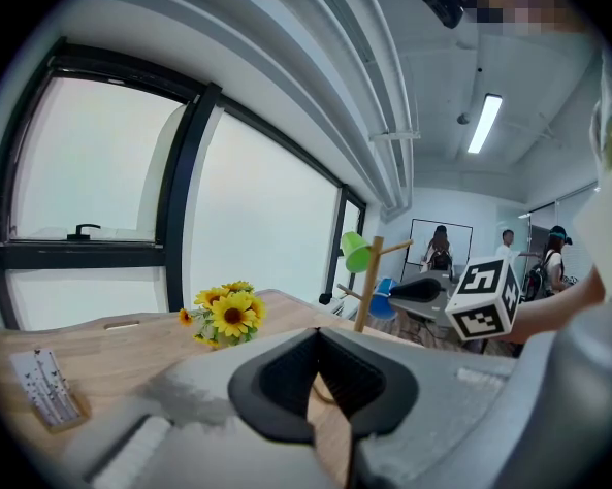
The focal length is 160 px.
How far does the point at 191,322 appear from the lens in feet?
0.825

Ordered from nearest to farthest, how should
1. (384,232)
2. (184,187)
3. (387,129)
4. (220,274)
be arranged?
(184,187), (220,274), (387,129), (384,232)

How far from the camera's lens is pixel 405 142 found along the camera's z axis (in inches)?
42.75

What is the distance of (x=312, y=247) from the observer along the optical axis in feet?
5.330

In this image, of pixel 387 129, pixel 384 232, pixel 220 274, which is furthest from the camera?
pixel 384 232

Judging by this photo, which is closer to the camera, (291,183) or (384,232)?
(291,183)

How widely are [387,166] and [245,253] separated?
1726 millimetres

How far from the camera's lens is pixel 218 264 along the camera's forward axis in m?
0.880

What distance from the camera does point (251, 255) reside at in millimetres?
1060

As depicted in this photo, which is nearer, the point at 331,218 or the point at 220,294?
the point at 220,294

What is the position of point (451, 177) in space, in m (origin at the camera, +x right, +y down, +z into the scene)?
(2.885, -1.369, 2.274)

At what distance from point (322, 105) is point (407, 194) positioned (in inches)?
81.79

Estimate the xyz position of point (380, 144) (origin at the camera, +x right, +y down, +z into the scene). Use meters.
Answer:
(0.668, -0.918, 1.204)

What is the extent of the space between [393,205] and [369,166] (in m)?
1.581

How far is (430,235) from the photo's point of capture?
2441mm

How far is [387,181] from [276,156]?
1.612m

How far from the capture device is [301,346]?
0.086 m

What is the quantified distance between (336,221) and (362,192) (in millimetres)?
618

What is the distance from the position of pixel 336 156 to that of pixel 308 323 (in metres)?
1.283

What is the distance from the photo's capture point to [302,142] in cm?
111.0

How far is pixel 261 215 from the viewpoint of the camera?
1080 mm

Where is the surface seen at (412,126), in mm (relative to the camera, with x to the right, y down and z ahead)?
(829, -952, 916)

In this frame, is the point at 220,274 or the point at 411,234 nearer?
the point at 220,274
